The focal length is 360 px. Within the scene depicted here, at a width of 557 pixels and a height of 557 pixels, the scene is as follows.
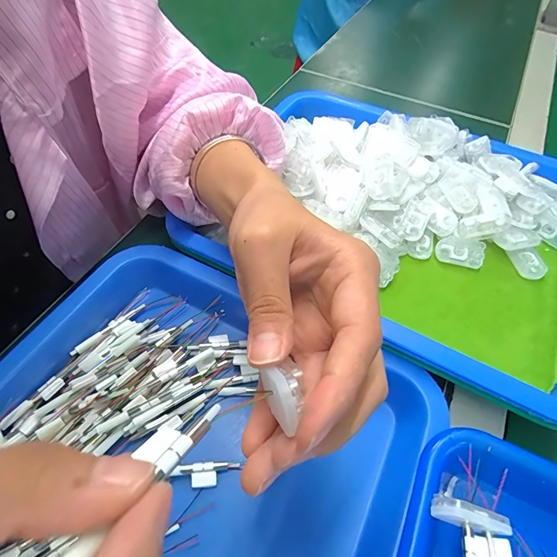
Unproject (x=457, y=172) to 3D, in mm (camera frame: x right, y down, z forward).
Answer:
(159, -95, 317)

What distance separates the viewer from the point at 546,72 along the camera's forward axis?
24.51 inches

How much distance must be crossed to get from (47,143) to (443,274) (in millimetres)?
300

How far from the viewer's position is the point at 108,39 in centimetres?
22.7

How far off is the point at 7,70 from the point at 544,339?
0.378 m

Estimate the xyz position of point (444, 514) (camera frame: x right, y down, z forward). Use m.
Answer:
(0.081, 0.115, 0.174)

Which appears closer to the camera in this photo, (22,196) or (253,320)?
(253,320)

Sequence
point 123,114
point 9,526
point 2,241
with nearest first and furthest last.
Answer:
1. point 9,526
2. point 2,241
3. point 123,114

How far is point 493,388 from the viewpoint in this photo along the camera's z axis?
21.2 cm

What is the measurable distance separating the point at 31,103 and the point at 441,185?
12.13 inches

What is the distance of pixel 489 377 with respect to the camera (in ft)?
0.703

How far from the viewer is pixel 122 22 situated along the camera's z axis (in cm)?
23.4

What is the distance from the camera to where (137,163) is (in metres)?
0.288

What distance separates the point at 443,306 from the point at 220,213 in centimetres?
18.4

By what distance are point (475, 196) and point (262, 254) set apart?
250 mm

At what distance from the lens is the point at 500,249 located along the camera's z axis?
30.5 cm

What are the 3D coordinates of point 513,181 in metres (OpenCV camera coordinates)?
(0.201, -0.083, 0.305)

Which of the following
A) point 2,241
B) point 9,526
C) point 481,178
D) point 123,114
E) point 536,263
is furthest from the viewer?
point 481,178

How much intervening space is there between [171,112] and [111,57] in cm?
5.3

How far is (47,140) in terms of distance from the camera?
0.219 meters

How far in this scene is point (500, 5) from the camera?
0.687 metres

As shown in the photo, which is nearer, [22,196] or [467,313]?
[22,196]

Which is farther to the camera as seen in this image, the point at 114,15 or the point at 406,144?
the point at 406,144
